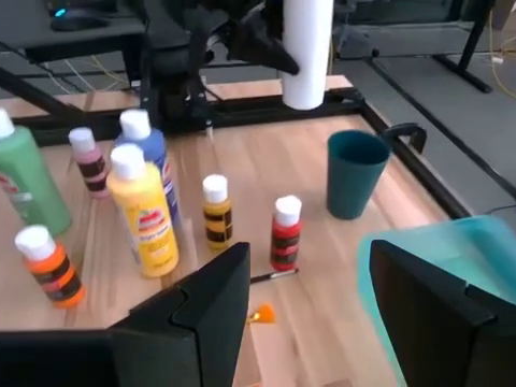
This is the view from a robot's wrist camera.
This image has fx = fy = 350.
- If the translucent green tray at (471, 246) were dragged vertically to the bottom of the photo, would the bottom-left quarter contain it?
(a) no
(b) yes
- a
- If the wrist turned the camera away from the large yellow bottle at (133, 181), would it be turning left or right?
(a) left
(b) right
- b
- Should the camera pan right to bring the white cap at (33, 241) to the centre of the shot?
(a) no
(b) yes
- a
- Which vertical edge of the picture, right or left, is nearest to the translucent green tray at (471, 246)?
(a) right
(b) left
- a
